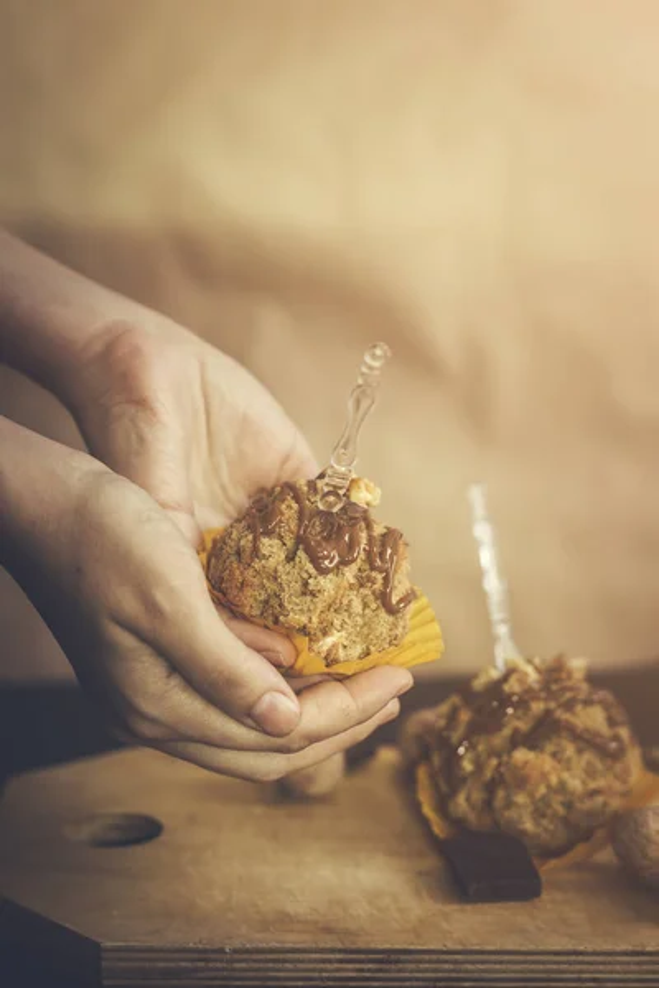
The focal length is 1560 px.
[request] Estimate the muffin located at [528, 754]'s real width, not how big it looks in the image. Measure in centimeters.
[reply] 7.3 cm.
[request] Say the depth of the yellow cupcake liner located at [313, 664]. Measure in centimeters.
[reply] 42.6 cm.
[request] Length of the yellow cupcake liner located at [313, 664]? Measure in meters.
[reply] 0.067 m.
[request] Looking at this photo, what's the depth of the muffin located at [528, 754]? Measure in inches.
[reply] 18.6 in.
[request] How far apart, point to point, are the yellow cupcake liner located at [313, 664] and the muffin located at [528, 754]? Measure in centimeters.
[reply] 8.6 cm.
